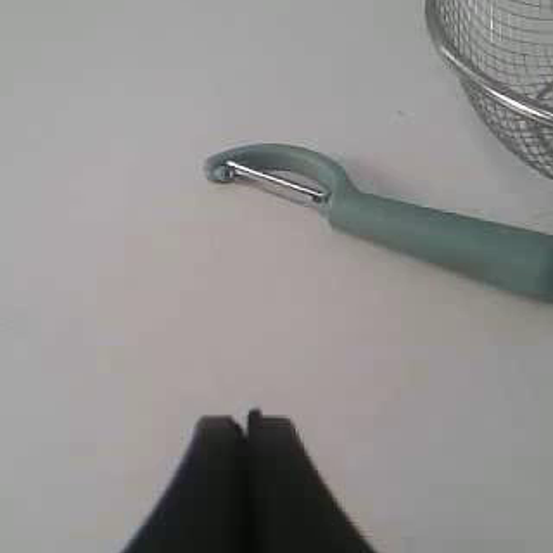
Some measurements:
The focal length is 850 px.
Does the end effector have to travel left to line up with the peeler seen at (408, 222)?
no
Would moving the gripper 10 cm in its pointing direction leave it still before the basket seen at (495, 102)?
yes
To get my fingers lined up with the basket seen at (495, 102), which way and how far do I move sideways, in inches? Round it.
right 4 in
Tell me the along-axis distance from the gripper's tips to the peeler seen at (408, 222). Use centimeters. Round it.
21 cm
